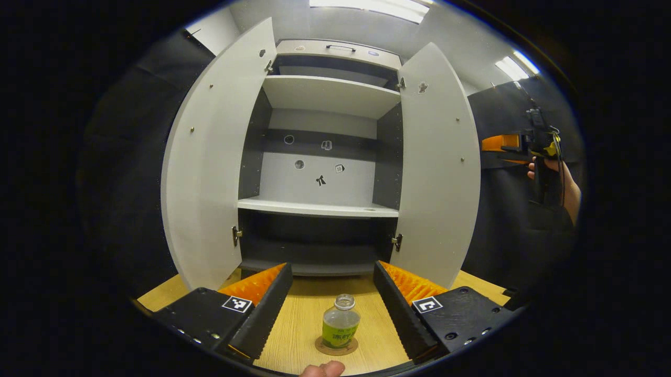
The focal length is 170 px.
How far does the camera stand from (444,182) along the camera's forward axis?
30.0 centimetres

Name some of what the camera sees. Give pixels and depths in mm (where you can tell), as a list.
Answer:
- table (306, 325)
- small clear bottle (340, 326)
- round coaster (337, 351)
- cabinet (319, 209): 413 mm

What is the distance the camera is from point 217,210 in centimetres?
27.0

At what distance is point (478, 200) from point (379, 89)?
47.0cm

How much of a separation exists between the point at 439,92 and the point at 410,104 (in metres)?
0.137

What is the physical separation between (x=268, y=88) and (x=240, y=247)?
0.580 meters

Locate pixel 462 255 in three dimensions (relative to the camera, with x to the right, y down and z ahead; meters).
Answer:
(0.231, 0.138, 0.220)

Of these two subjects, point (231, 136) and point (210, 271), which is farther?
point (231, 136)

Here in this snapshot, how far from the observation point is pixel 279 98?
0.543m

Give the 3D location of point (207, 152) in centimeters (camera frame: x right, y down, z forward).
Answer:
(-21.0, -6.7, 21.3)

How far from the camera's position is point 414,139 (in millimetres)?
406

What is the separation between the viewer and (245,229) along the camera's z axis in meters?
0.444

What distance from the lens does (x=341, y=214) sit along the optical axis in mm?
423

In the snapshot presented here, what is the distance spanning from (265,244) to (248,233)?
11.5 cm

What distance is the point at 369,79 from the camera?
0.577 meters

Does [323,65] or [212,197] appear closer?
[212,197]

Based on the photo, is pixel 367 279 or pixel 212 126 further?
pixel 367 279

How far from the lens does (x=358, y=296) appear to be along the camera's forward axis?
1.490 ft
